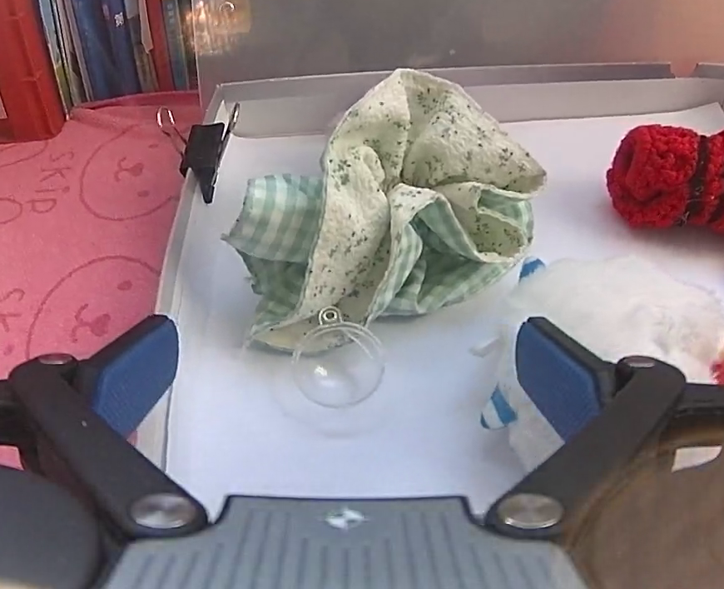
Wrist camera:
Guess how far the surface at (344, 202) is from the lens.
194 millimeters.
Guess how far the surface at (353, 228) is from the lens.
197 millimeters.
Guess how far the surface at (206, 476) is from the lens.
188 millimeters.
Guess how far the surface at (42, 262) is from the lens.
258 millimeters.
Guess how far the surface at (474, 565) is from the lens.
58 millimeters.
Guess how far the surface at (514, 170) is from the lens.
218 millimeters.
